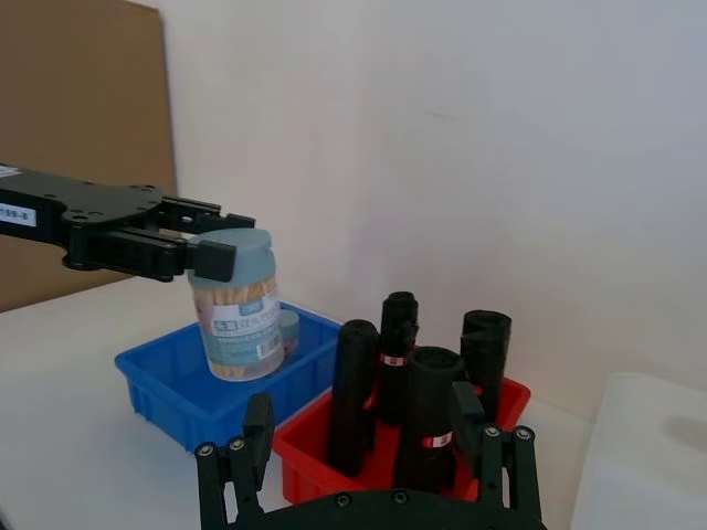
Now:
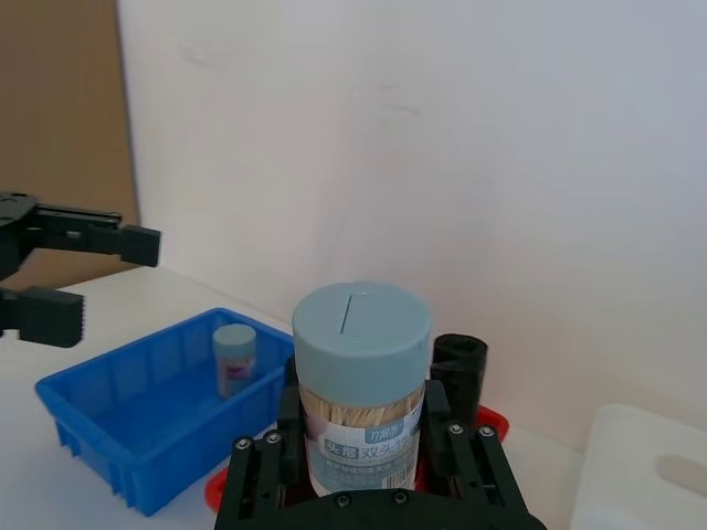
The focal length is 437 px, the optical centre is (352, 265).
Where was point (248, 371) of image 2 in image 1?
[292, 350]
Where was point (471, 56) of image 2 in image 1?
[493, 66]
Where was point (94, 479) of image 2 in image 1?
[166, 439]
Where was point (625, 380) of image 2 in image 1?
[636, 355]
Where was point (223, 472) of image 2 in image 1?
[285, 426]
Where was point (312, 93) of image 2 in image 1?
[346, 100]
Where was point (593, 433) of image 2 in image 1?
[606, 396]
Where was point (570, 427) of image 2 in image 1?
[586, 401]
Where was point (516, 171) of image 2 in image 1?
[534, 168]
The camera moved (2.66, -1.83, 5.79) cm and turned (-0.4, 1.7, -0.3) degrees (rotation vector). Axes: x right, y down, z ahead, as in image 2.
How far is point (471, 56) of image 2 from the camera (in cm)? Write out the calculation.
Match in image 1: (493, 66)
Lens distortion: small
With the camera's turn undone = (493, 66) rotated by (0.4, -1.7, 0.3) degrees = (480, 65)
Parallax in x = 480 - 471 = 9 px, too small to triangulate
Depth ≈ 45.0 cm
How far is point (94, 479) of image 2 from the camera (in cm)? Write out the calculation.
Match in image 1: (166, 439)
Lens distortion: small
With the camera's turn undone = (166, 439) rotated by (0.4, -1.7, 0.3) degrees = (150, 437)
Parallax in x = 150 - 94 = 56 px
Pixels from centre = 150 - 352 = -202 px
Depth = (focal length · move right - pixels from centre · move ahead) / parallax = (437 · 2.66 - (-202) · 5.79) / 56 = (1162.42 - (-1169.58)) / 56 = 2332 / 56 = 41.6 cm
